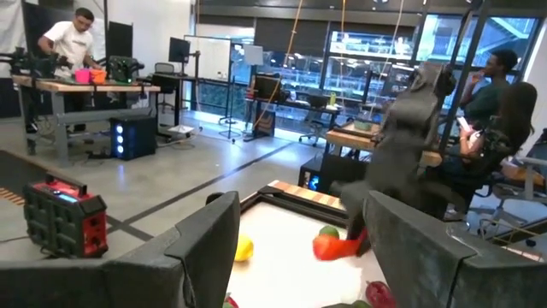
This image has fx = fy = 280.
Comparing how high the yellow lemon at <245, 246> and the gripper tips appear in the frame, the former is lower.
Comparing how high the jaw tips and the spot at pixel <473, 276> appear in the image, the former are higher.
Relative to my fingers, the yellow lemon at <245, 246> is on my left.
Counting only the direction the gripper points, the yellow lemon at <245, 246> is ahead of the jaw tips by 340 mm.
